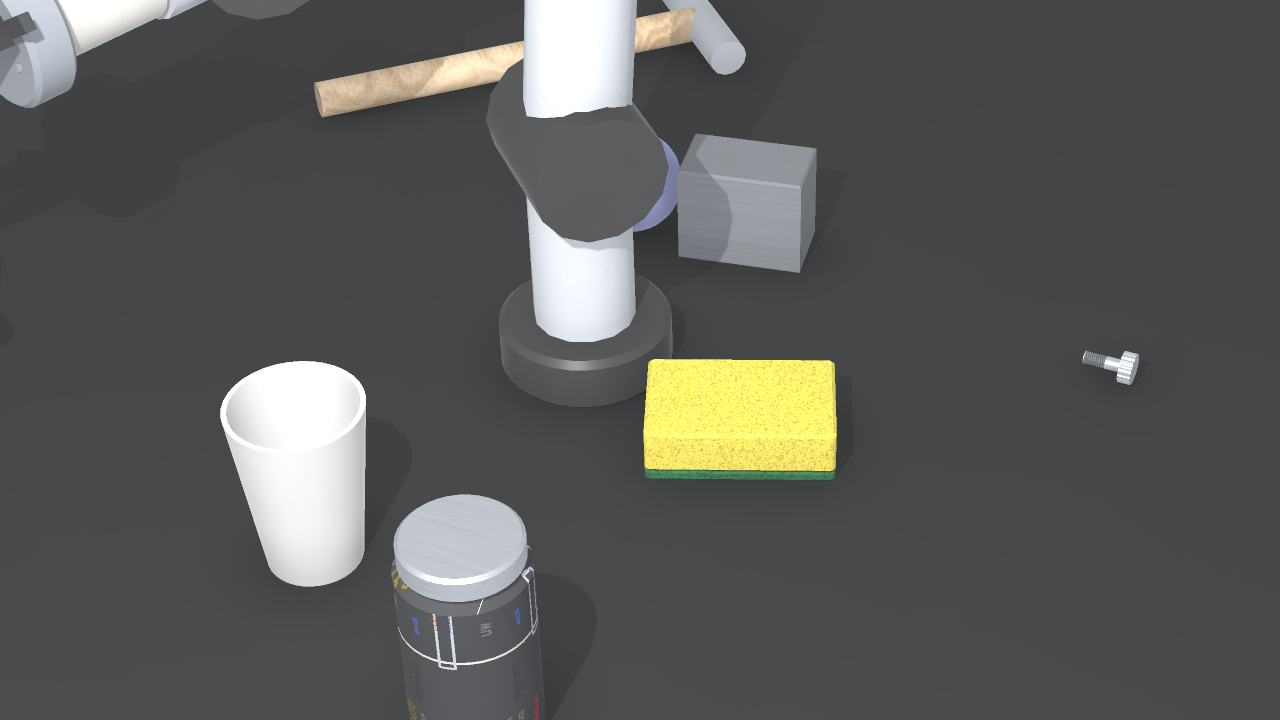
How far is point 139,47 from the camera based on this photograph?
1.744m

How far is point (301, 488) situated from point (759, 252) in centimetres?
39.2

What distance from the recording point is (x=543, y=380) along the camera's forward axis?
1388 millimetres

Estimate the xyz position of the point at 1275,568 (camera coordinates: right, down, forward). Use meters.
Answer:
(0.345, 0.113, 1.274)

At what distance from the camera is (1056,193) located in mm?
1561

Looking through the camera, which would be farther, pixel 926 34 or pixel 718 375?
pixel 926 34

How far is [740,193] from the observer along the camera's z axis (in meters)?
1.471

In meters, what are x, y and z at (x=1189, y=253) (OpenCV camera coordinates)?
(0.352, -0.068, 1.504)

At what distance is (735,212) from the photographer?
1.481 meters

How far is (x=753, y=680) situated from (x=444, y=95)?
61.5 centimetres

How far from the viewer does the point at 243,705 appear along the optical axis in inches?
47.81

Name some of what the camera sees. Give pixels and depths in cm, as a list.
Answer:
- bolt [1115,364]: 139.7 cm
- jar [468,612]: 110.7 cm

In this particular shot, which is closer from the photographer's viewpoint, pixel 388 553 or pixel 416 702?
pixel 416 702

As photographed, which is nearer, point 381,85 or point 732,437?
point 732,437

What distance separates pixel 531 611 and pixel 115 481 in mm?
338

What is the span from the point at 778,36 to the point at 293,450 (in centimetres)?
65.7

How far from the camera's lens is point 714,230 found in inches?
58.81

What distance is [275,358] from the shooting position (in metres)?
1.444
